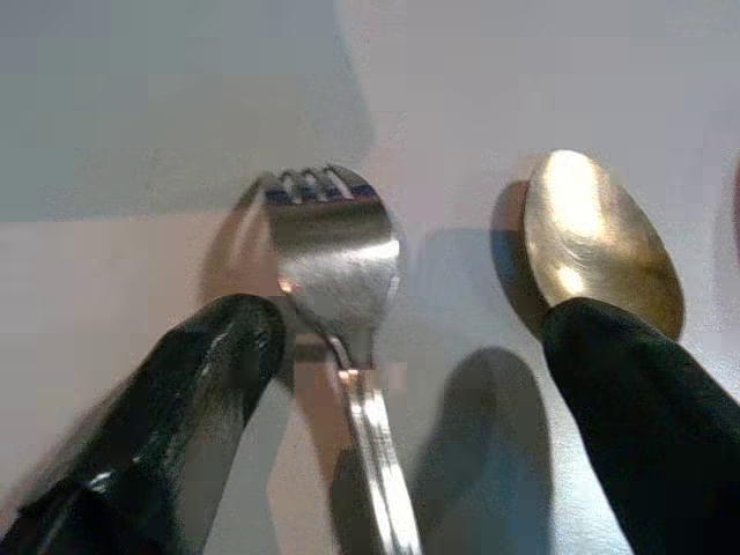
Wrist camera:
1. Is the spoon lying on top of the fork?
No, the spoon is lying off to the right of the fork.
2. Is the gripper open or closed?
It is open.
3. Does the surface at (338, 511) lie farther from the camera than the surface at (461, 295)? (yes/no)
No.
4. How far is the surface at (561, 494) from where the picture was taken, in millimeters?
103 millimeters.
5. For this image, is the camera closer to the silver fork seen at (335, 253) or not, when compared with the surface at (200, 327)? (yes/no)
No.
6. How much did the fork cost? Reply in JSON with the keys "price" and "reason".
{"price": null, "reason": "The photo can't show what the fork cost."}
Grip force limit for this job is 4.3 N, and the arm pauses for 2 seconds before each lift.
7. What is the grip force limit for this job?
The grip force limit is 4.3 N.
